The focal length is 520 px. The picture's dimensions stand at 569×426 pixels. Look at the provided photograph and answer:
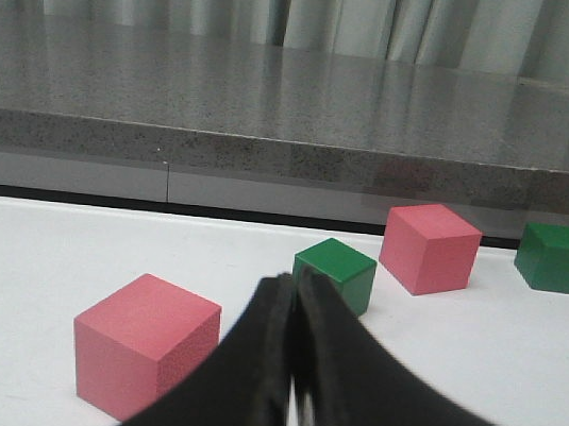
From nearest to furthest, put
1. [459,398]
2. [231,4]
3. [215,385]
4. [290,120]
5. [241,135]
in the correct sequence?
[215,385] → [459,398] → [241,135] → [290,120] → [231,4]

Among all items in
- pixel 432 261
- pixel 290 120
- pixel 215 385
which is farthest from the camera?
pixel 290 120

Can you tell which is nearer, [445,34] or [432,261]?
[432,261]

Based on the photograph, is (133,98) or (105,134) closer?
(105,134)

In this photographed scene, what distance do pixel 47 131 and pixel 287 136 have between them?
234 millimetres

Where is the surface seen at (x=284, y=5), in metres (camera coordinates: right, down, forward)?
(0.000, -0.429, 1.073)

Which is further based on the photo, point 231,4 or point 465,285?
point 231,4

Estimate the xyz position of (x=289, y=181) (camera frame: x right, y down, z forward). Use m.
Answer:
(0.006, -0.033, 0.540)

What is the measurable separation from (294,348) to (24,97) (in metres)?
0.536

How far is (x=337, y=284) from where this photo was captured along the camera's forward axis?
0.393m

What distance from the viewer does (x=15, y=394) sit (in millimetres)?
329

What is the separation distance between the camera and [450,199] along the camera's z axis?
1.779 feet

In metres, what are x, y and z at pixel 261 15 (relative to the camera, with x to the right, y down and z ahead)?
(-0.048, -0.405, 1.063)

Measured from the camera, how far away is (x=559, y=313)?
0.471m

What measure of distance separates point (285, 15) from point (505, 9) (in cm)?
46.6

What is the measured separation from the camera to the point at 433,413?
0.062 m

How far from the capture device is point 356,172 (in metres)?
0.531

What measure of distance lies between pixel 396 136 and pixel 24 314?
39.4 centimetres

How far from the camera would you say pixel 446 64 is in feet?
3.649

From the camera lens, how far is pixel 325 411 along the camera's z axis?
0.211 ft

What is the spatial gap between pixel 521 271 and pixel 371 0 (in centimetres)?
72.0

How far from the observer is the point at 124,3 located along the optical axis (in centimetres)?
104.2

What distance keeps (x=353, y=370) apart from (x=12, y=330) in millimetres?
368
